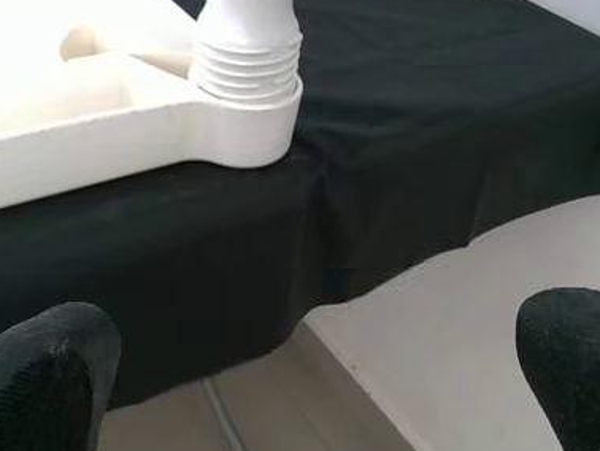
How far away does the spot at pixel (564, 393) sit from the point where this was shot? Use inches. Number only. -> 3.6
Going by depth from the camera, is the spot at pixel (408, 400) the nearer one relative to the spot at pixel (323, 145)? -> no
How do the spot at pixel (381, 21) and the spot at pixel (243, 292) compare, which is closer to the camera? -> spot at pixel (243, 292)
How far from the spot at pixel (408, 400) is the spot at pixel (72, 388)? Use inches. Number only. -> 35.3
